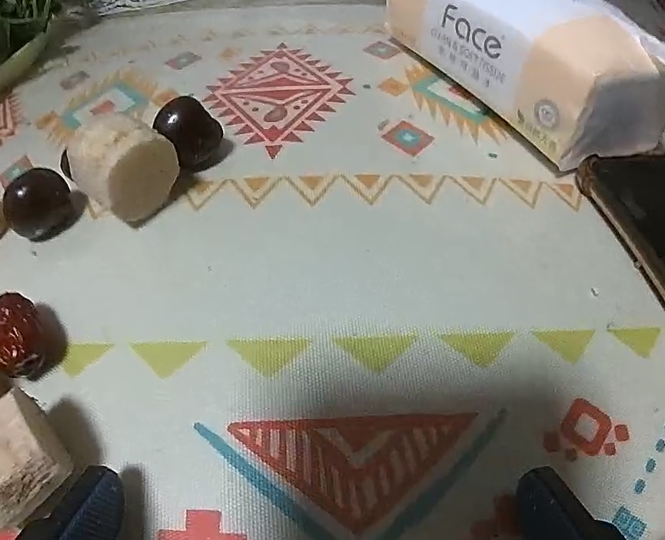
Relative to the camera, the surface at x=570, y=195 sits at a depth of 17.7 centimeters.
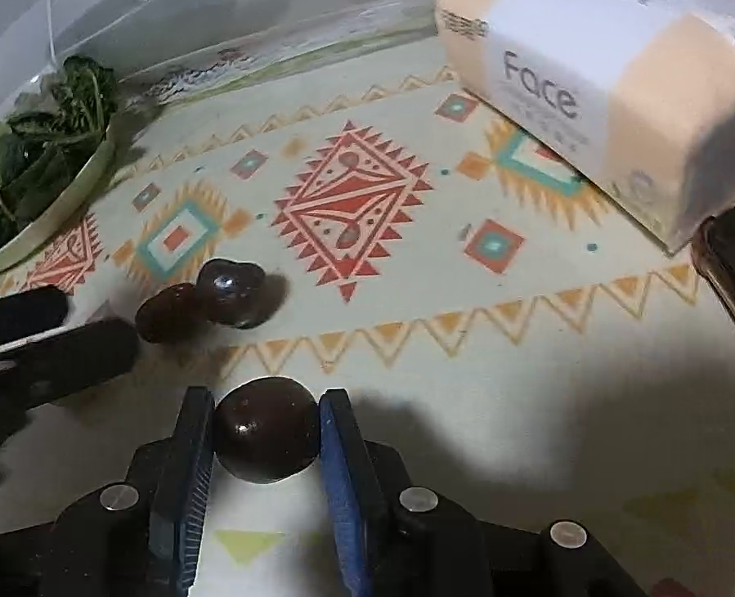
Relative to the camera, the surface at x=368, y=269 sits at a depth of 18.9 centimeters.
